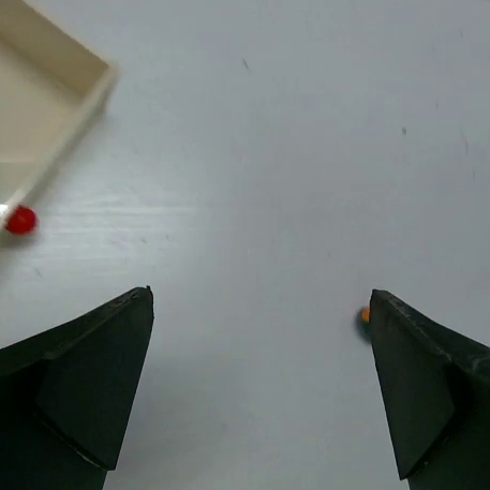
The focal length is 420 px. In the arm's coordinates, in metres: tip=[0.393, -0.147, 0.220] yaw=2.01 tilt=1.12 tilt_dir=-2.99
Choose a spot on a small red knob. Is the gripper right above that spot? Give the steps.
Small red knob: pixel (20, 223)
Going straight down, the gripper lands at: (134, 309)
Gap right in the image ~ -0.081 m
Gap up in the image ~ 0.051 m
Image right, in the arm's axes = (cos(yaw), sin(yaw)) = (cos(2.01), sin(2.01)) = (-0.425, 0.905)
Image up, in the arm's axes = (-sin(yaw), cos(yaw)) = (-0.905, -0.425)
Move = gap right * image right + gap up * image up = -0.081 * (-0.425, 0.905) + 0.051 * (-0.905, -0.425) = (-0.012, -0.095) m
Goal = tip + move = (0.393, -0.147) + (-0.012, -0.095) = (0.381, -0.242) m
Distance to move = sqrt((-0.012)**2 + (-0.095)**2) = 0.096 m
Lined up (within 0.02 m)? 0.096 >= 0.02, so no
